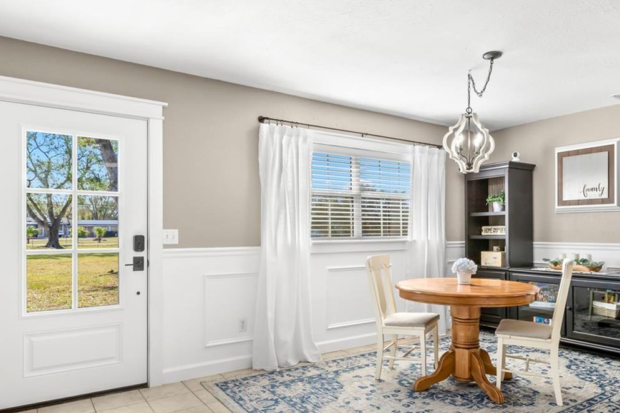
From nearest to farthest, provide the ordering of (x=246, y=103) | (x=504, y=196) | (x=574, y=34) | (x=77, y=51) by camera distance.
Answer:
1. (x=574, y=34)
2. (x=77, y=51)
3. (x=246, y=103)
4. (x=504, y=196)

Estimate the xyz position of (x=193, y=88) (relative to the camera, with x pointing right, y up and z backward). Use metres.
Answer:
(-0.94, 0.97, -4.12)

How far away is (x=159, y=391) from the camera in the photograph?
3675 mm

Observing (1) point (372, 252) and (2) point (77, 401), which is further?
(1) point (372, 252)

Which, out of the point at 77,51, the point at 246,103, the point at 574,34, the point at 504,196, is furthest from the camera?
the point at 504,196

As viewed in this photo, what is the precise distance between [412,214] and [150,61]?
3.04 meters

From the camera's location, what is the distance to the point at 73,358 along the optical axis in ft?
11.7

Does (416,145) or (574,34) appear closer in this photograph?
(574,34)

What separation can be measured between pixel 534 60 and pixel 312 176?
7.36ft

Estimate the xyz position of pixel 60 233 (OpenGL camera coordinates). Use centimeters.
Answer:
(-172, -19, -355)

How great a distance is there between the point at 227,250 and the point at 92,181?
1.15 metres

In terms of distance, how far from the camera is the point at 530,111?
497 centimetres

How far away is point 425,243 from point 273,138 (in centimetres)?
212

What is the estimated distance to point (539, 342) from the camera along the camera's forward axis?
312 cm

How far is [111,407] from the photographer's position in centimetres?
337

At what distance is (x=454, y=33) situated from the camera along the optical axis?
311 cm

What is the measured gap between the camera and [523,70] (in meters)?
3.74

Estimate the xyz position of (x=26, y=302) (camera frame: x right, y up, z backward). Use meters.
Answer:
(-1.90, -0.66, -3.44)

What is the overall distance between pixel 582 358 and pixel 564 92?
8.07 ft

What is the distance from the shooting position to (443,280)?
3.96 m

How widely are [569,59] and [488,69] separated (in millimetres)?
592

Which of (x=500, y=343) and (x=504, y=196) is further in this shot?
(x=504, y=196)

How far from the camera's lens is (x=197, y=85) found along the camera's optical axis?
414 centimetres
